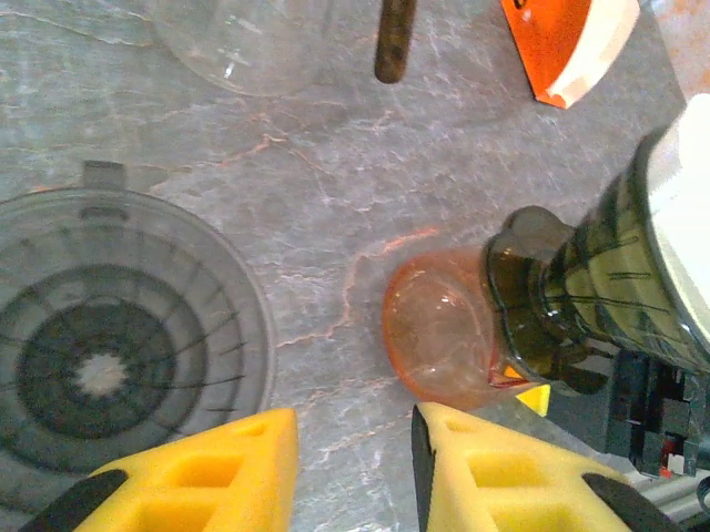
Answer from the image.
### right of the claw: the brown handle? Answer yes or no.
yes

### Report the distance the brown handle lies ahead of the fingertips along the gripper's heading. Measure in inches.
about 9 inches

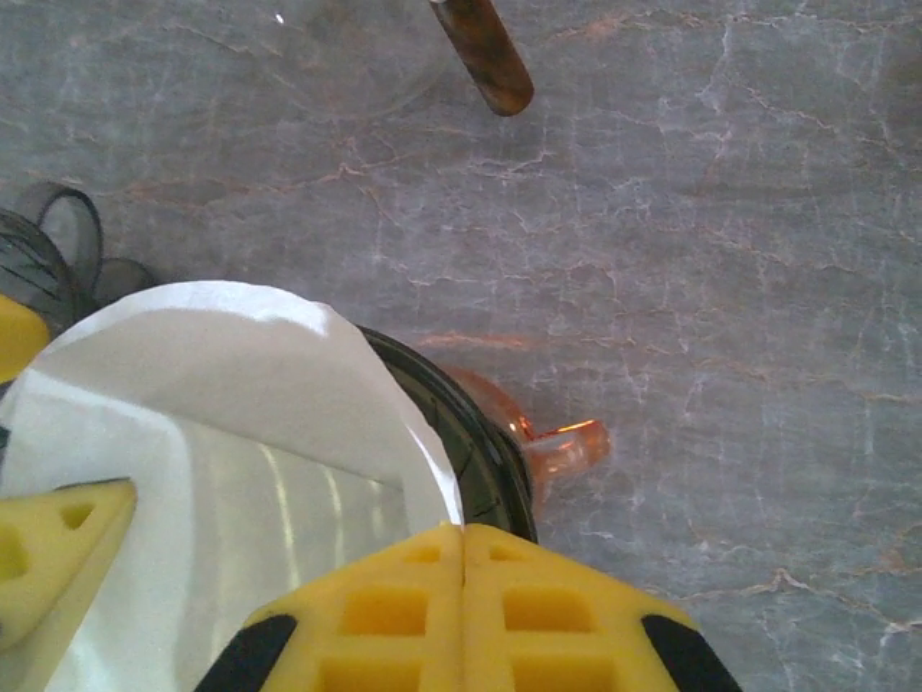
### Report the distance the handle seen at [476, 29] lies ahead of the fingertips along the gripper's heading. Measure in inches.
about 7 inches

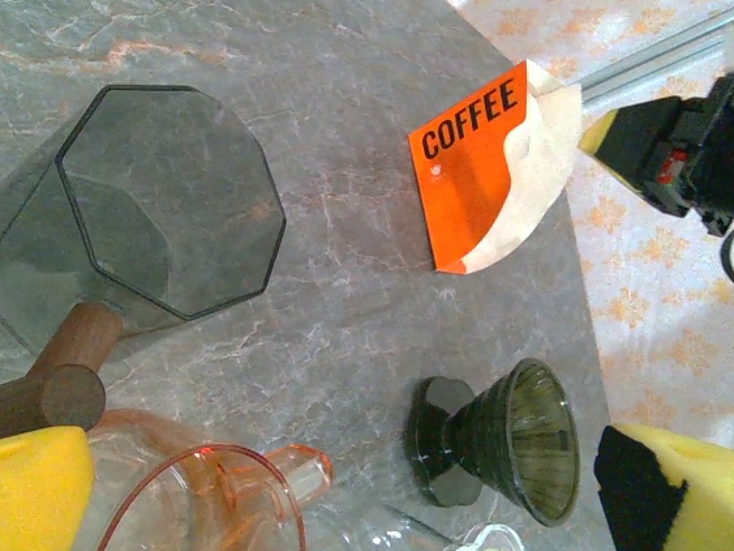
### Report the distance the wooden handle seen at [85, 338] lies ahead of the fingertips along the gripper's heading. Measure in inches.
about 2 inches

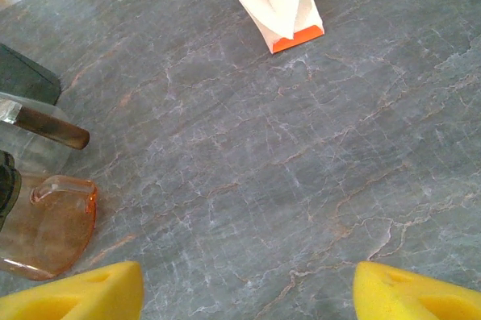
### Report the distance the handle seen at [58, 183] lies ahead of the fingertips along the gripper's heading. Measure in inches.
about 6 inches

